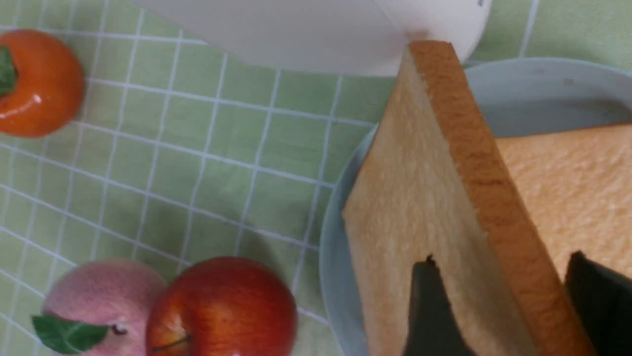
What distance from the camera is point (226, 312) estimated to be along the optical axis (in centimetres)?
21.9

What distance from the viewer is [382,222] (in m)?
0.178

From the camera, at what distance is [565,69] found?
19.6cm

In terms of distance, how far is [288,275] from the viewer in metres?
0.281

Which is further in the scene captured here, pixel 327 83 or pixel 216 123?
pixel 216 123

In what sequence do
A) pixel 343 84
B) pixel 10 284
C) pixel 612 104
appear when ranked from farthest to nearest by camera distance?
pixel 10 284
pixel 343 84
pixel 612 104

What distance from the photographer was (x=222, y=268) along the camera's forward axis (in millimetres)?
237

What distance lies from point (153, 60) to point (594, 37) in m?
0.299

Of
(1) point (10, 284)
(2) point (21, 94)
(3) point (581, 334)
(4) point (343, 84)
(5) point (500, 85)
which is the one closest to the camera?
(3) point (581, 334)

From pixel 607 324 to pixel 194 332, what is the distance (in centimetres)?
18.4

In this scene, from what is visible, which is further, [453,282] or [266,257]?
[266,257]

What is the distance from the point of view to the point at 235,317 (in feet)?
0.717

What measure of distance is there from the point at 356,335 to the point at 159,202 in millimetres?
185

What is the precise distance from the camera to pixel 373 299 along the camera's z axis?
0.202 metres

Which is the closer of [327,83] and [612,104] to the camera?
[612,104]

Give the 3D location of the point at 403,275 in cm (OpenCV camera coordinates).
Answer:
(2.8, 3.2, 16.1)

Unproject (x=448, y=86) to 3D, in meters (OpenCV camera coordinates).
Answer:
(0.035, -0.028, 0.127)

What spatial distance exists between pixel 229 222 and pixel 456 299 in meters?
0.213

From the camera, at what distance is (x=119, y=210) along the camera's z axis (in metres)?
0.361

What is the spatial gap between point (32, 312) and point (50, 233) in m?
0.076

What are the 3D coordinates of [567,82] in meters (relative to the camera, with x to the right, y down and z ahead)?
(0.107, -0.046, 0.199)

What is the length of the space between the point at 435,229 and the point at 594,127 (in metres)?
0.108

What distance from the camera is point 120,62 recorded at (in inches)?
14.65
